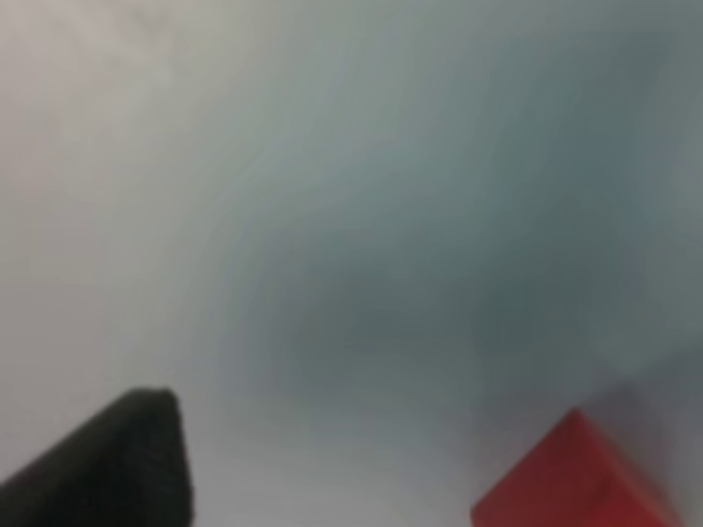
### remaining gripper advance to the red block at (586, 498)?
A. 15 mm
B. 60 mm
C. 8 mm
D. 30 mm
B

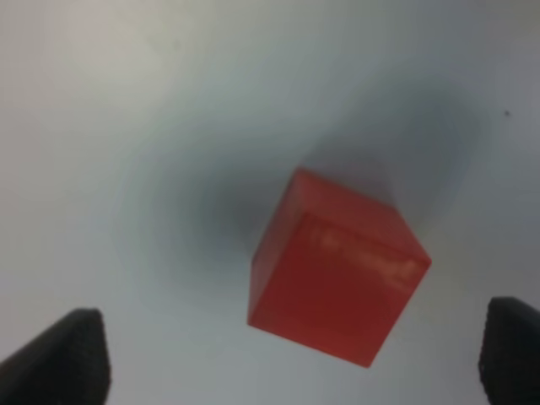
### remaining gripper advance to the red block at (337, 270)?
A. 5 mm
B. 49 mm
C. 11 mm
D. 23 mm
D

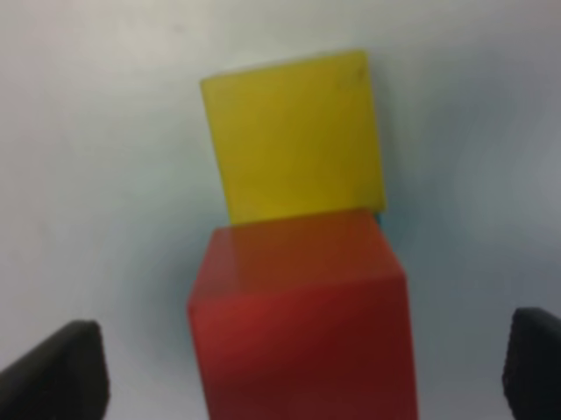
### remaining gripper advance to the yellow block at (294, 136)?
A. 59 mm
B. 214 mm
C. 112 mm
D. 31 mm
D

